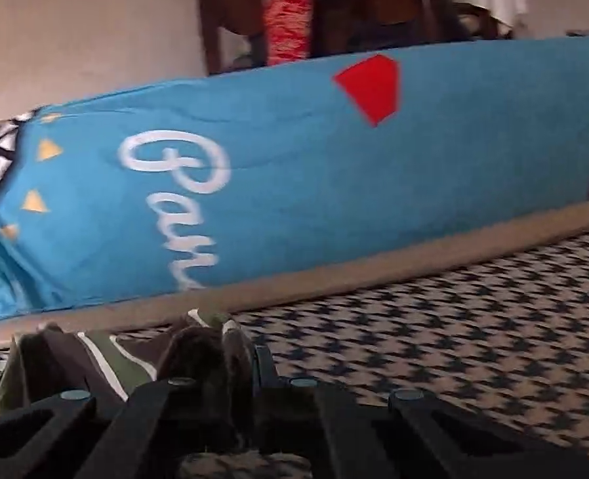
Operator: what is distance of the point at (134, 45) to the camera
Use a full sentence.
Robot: As far as I can tell, the point at (134, 45) is 125.8 cm from the camera.
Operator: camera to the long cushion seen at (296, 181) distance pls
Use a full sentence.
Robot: In camera coordinates, the long cushion seen at (296, 181) has a depth of 39.1 cm.
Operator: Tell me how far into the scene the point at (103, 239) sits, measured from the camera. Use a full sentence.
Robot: The z-distance from the camera to the point at (103, 239) is 38.0 cm.
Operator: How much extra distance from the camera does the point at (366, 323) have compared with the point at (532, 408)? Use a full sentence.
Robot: The depth of the point at (366, 323) exceeds that of the point at (532, 408) by 8.8 cm.
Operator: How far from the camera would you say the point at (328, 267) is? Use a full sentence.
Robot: As far as I can tell, the point at (328, 267) is 40.1 cm from the camera.
